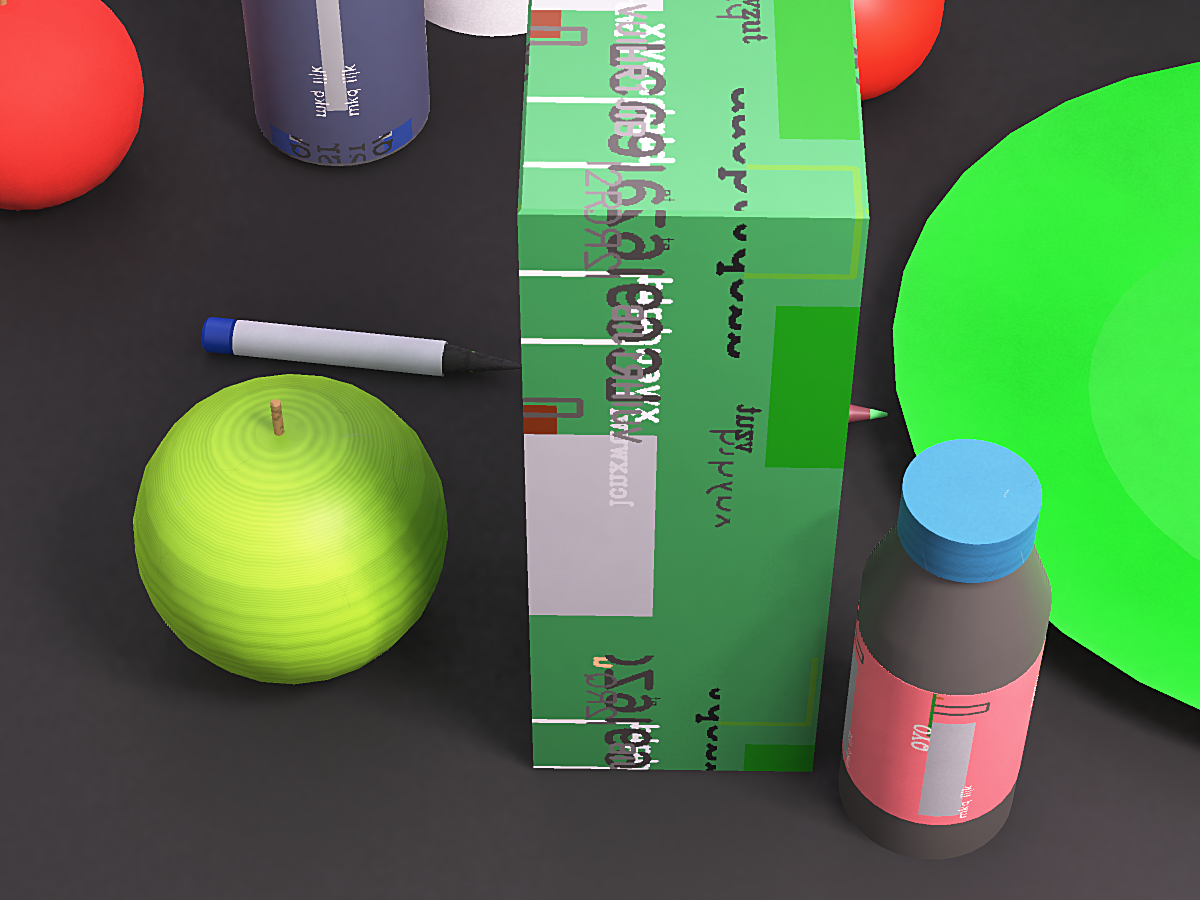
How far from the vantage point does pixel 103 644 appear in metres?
0.698

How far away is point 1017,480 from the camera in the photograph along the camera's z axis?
588mm

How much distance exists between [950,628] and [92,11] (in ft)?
1.086

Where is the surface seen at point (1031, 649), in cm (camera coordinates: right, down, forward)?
(9.6, 4.4, 60.4)

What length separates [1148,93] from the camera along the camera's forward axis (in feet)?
2.664

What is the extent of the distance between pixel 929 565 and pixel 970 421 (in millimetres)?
149

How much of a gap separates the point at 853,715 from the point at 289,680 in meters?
0.138

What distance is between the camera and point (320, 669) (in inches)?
26.03

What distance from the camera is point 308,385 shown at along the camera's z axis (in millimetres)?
666

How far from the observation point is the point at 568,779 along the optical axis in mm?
670

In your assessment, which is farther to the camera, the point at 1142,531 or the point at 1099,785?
the point at 1142,531

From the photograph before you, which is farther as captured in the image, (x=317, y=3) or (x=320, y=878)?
(x=317, y=3)

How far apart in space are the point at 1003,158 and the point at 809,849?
235 millimetres

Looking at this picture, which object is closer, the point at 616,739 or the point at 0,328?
the point at 616,739

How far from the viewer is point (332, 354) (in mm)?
757

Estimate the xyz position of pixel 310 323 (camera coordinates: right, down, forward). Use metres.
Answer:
(-0.082, -0.036, 0.774)

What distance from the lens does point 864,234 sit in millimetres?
534
